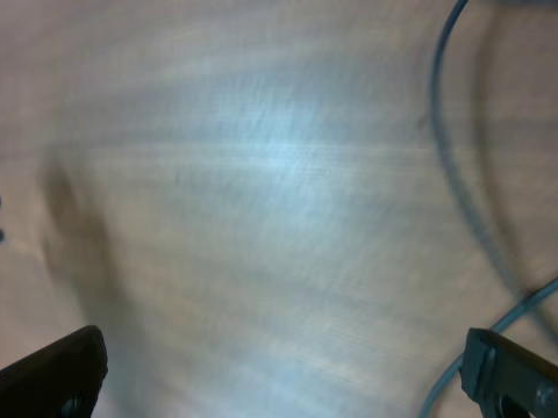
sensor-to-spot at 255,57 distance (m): 0.267
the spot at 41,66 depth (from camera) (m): 0.472
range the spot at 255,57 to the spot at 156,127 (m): 0.122
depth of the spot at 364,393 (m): 0.229
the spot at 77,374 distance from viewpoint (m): 0.083
